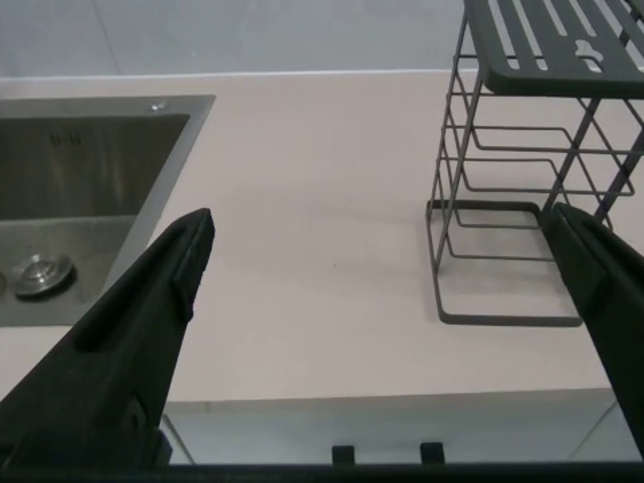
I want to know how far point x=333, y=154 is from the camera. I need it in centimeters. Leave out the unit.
50.6
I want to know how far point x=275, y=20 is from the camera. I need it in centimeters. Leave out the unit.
66.8
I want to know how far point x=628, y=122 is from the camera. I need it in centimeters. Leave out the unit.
53.0
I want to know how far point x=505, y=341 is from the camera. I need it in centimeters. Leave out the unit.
30.7
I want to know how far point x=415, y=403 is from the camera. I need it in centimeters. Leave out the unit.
28.4
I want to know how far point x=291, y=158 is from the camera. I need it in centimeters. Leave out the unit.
50.6
